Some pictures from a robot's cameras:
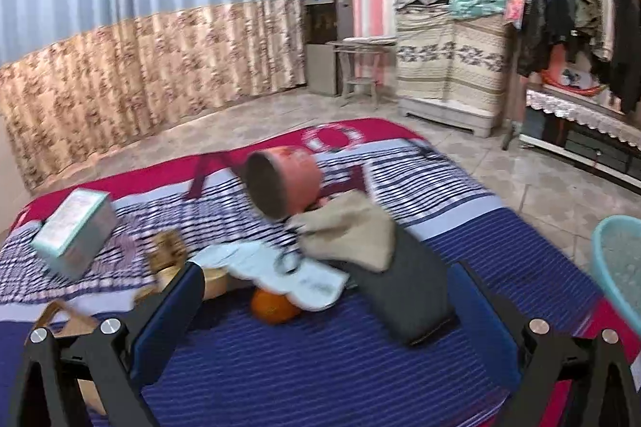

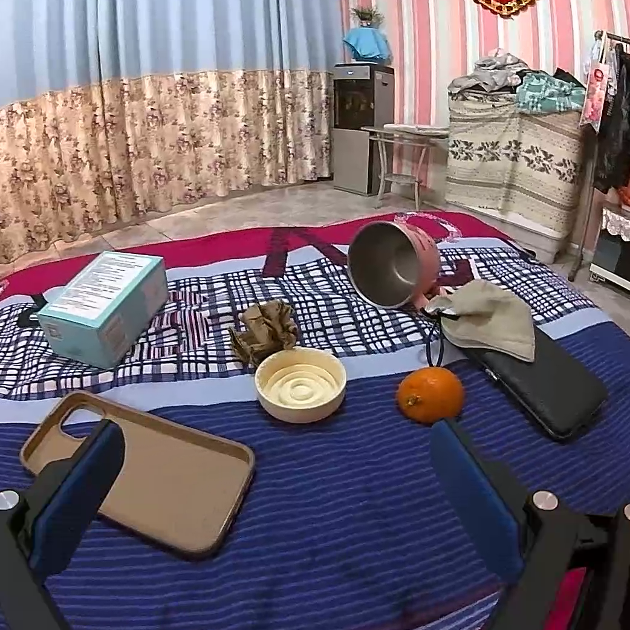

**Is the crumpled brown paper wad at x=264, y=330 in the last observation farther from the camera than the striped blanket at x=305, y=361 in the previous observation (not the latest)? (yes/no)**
Yes

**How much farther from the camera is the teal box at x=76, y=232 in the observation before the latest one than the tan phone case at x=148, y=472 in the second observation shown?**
1.4 in

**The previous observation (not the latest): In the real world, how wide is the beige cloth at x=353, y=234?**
Approximately 3.6 in

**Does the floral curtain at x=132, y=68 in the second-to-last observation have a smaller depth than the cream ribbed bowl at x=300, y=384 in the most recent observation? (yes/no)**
No

